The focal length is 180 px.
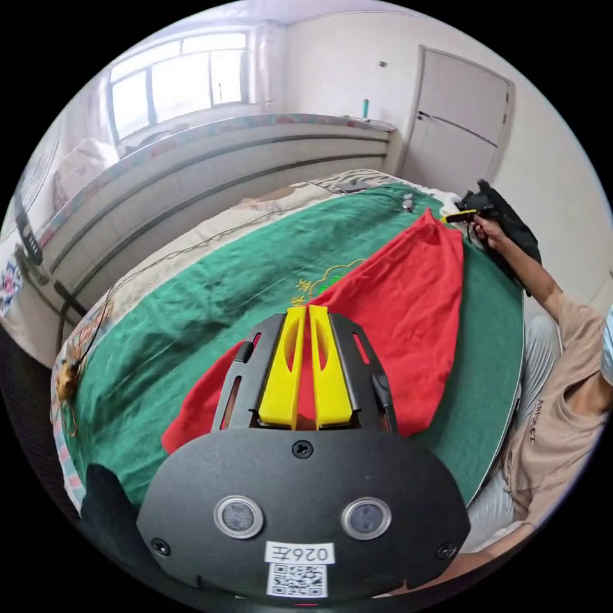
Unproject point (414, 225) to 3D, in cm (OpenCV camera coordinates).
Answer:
(33.2, -27.2, 47.1)

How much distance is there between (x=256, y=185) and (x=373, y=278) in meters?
1.219

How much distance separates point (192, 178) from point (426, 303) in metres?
1.266

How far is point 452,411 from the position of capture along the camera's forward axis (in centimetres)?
21.5

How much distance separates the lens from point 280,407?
6.5 cm

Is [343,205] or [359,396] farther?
[343,205]

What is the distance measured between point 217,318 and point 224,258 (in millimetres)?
150

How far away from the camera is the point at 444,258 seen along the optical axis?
40.2 centimetres

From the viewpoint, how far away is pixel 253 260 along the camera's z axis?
37.1 centimetres

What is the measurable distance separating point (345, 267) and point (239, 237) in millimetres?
299

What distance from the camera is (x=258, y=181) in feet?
3.461

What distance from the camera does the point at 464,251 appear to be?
44.7 cm

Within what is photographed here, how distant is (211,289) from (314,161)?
1557 millimetres

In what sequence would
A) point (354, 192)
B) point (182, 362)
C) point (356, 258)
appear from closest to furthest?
point (182, 362)
point (356, 258)
point (354, 192)

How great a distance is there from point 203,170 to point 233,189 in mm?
254

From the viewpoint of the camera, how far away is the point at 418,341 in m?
0.278

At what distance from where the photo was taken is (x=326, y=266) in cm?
38.5

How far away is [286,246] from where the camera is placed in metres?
0.401

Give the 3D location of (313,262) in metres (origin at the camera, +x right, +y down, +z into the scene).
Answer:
(0.011, -0.109, 0.389)

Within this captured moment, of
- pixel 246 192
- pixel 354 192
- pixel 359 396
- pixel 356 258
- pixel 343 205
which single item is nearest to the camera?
pixel 359 396

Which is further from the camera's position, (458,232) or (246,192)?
(246,192)

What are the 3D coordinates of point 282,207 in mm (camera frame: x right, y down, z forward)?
(-87, -345, 534)

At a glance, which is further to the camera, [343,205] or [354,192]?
[354,192]
